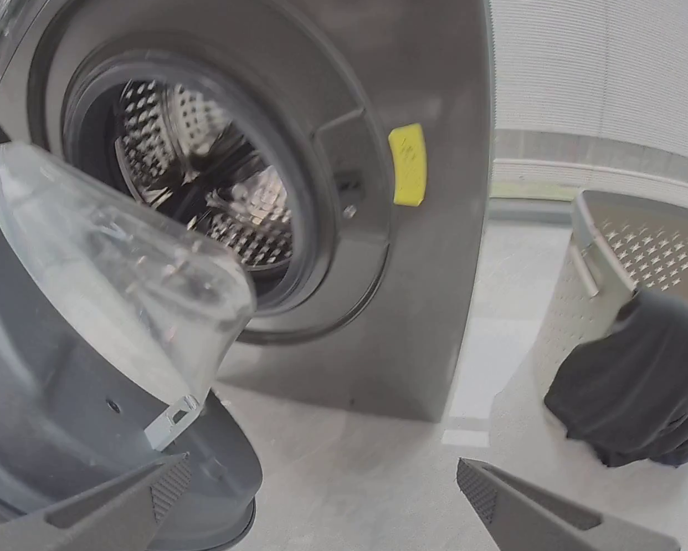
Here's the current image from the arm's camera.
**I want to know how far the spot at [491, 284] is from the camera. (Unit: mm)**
Roughly 728mm.

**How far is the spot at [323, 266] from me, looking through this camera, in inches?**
Roughly 10.9in.

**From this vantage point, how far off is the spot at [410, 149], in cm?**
Roughly 18.0cm.

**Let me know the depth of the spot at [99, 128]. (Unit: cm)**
Roughly 23.6cm.

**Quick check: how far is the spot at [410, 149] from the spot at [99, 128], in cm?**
Roughly 32.0cm.

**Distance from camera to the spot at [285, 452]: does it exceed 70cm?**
No.

